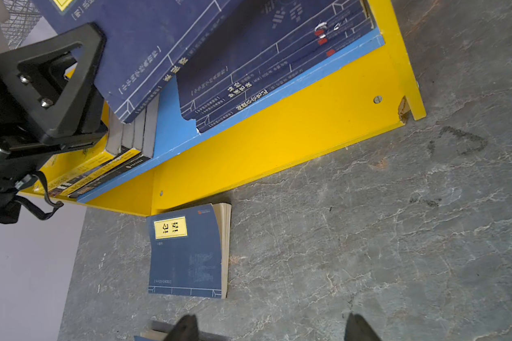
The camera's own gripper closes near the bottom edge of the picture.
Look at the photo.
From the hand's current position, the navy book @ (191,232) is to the left.
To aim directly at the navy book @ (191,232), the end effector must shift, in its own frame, down.
